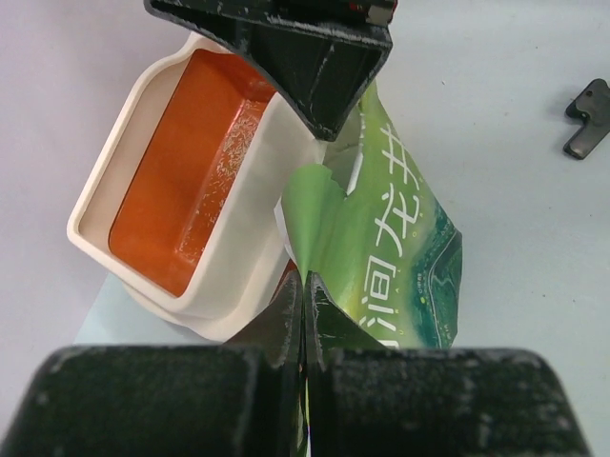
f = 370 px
foreground pick, the litter box near (238, 257) vs the pouch near (405, 238)	the pouch
foreground pick, the spot at pixel (363, 232) vs the spot at pixel (86, 228)	the spot at pixel (363, 232)
foreground pick, the spot at pixel (506, 30) vs the spot at pixel (358, 149)	the spot at pixel (358, 149)
